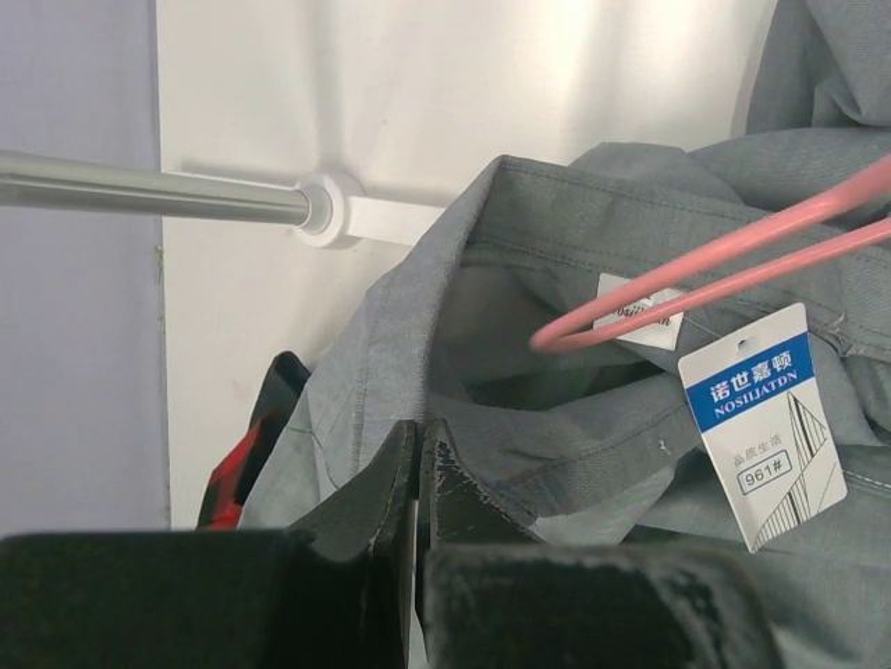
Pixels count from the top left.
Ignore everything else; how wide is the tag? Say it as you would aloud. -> five centimetres
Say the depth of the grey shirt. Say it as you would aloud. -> twenty centimetres
